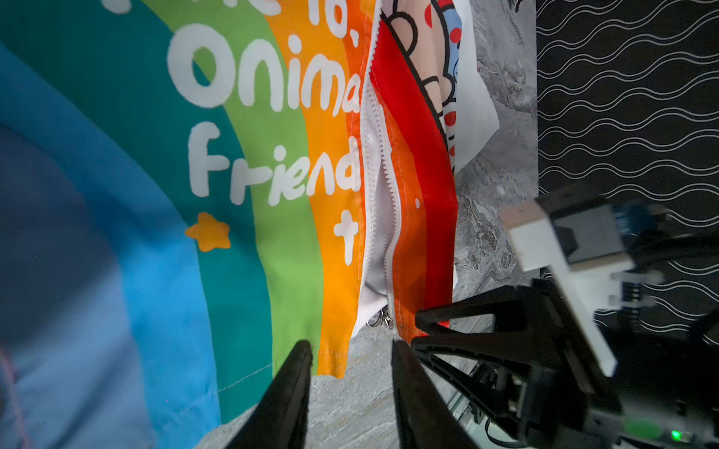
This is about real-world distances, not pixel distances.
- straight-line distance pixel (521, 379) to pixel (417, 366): 113 millimeters.
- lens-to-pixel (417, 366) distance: 80 millimeters.
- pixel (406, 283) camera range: 230 millimeters.
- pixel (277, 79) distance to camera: 119 millimeters.
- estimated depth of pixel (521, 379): 147 millimeters.
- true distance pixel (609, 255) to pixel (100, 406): 244 millimeters.
